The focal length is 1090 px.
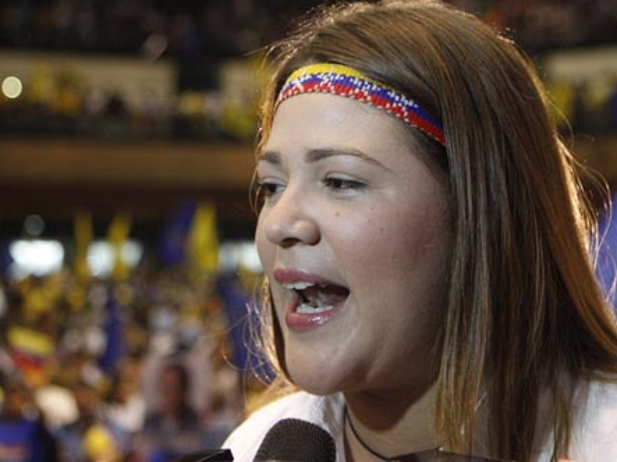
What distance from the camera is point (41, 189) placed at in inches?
805

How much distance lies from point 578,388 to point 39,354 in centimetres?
656

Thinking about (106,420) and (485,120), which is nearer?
(485,120)

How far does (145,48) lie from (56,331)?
1279 centimetres

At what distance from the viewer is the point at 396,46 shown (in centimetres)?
149

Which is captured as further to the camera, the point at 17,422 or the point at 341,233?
the point at 17,422

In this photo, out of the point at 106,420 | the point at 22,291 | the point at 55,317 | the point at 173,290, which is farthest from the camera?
the point at 173,290

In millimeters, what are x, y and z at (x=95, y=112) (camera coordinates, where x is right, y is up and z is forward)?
(-4046, 2264, 20874)

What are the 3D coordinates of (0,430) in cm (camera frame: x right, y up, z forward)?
(-145, -94, 519)

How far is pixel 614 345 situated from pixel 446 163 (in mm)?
357

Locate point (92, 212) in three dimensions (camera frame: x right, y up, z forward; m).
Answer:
(-4.18, 0.36, 21.27)

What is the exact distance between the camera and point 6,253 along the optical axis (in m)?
18.9

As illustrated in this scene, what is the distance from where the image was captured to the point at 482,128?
146cm

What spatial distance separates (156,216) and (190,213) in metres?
6.88

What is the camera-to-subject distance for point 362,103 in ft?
4.78

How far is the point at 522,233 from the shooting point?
147 cm

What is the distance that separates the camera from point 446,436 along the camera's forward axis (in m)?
1.41

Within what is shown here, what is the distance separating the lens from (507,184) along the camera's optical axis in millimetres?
1454

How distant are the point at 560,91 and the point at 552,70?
3305 mm

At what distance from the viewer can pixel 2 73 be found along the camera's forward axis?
23028 mm

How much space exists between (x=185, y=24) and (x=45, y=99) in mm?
4263

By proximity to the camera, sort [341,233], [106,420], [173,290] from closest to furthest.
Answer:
[341,233] < [106,420] < [173,290]
